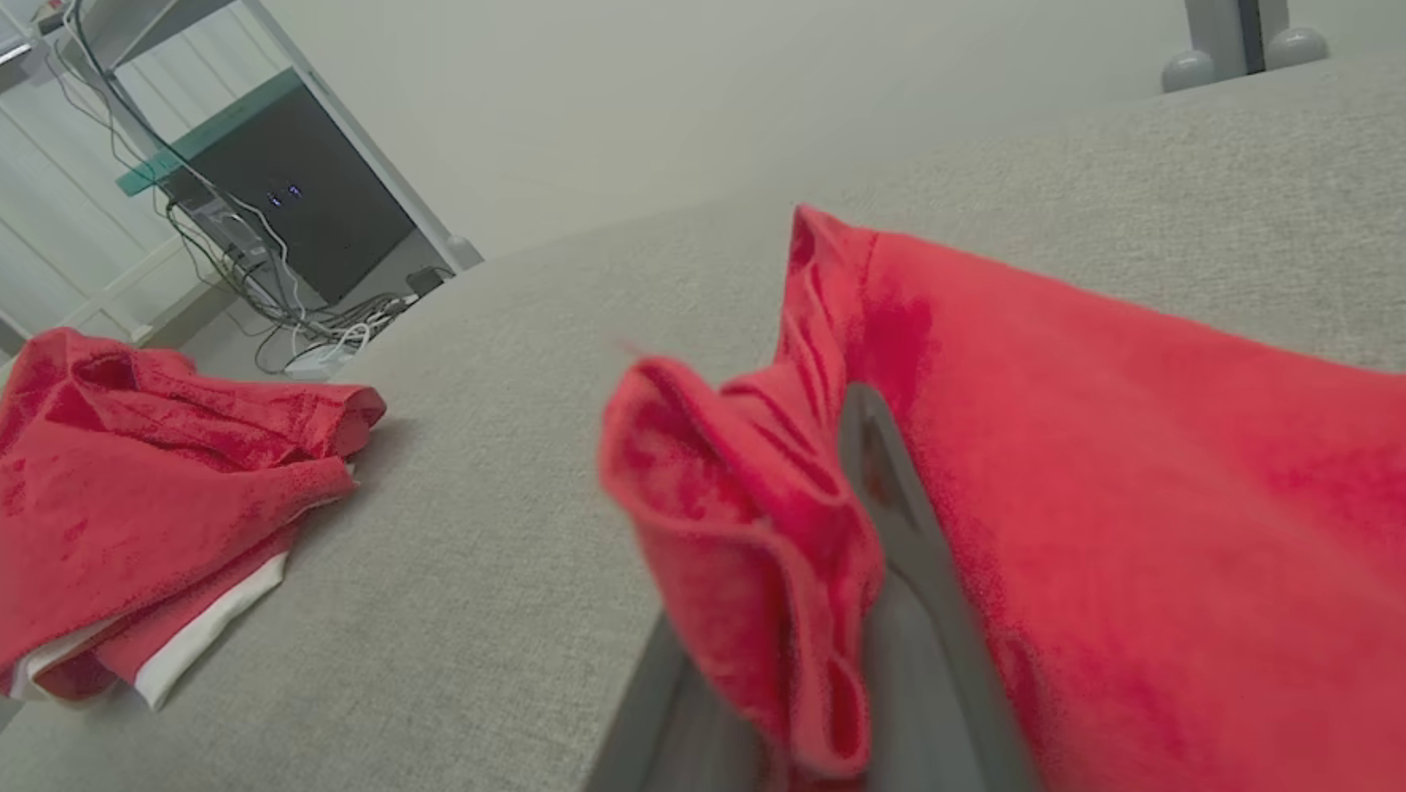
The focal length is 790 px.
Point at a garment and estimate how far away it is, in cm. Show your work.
Position in the image: (155, 469)
Edge pixels: (132, 685), (194, 369)
Size in the image = √((194 - 132)² + (685 - 369)²) = 322 px
Actual size ≈ 12.9 cm
Depth = focal length · actual size / size in the image = 790 · 12.9 / 322 = 31.6 cm
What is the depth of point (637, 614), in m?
0.22
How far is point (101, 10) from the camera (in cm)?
128.6
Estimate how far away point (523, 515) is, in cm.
28.0
